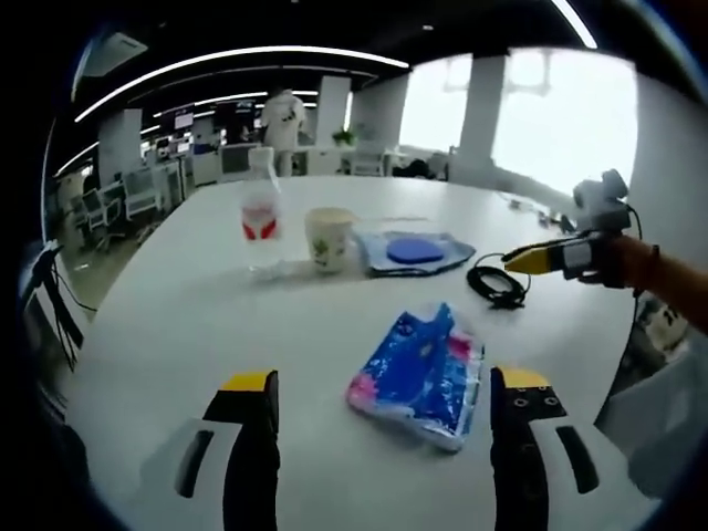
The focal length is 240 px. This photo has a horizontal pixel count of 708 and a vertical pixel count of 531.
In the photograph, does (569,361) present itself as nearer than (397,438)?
No

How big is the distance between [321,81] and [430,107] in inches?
113.70

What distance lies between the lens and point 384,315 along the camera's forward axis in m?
0.277

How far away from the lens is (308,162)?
2.742 m

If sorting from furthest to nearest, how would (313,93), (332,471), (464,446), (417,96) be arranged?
(313,93), (417,96), (464,446), (332,471)

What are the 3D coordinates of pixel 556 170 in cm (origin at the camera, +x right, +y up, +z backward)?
(182.1, 103.4, -169.7)

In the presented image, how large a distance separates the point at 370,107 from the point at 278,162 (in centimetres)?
383.7

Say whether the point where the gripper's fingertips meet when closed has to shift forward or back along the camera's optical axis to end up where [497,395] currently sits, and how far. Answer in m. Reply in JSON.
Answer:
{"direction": "back", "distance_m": 0.045}

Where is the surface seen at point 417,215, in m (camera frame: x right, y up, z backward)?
(0.111, 0.159, -0.631)

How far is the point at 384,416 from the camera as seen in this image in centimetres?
16.4

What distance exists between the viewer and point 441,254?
41.3 cm

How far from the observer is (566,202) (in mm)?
1688

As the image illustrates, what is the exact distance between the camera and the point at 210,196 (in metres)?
0.644

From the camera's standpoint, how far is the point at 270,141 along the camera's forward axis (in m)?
2.047

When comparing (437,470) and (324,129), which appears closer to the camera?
(437,470)

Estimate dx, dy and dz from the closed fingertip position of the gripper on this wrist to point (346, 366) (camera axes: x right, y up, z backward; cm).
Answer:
(-2.7, -3.9, -8.5)

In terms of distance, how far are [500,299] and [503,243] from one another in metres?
0.305

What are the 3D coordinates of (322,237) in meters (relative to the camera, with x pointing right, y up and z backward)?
(-0.073, 0.047, -0.301)

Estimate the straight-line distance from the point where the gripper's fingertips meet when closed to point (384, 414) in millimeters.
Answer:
71

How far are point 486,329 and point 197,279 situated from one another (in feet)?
1.372

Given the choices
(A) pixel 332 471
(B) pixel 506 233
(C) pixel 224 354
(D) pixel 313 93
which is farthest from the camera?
(D) pixel 313 93

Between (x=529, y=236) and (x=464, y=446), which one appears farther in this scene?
(x=529, y=236)

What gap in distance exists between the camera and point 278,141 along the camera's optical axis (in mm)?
2095

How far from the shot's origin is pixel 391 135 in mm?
4201

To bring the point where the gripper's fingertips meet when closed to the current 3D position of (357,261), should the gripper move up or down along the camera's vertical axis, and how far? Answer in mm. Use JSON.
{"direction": "up", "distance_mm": 68}

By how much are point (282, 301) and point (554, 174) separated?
8.638 feet

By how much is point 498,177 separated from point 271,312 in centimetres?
291.9
